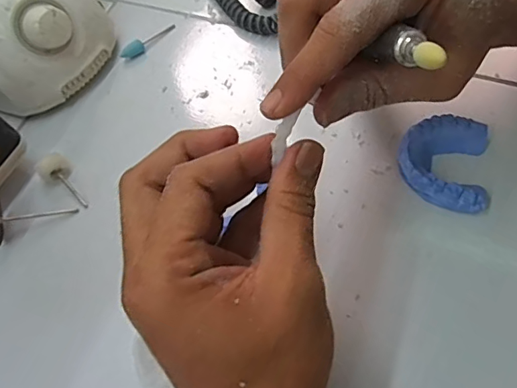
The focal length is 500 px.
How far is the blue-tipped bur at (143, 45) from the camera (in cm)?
38.7
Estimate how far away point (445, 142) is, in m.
0.30
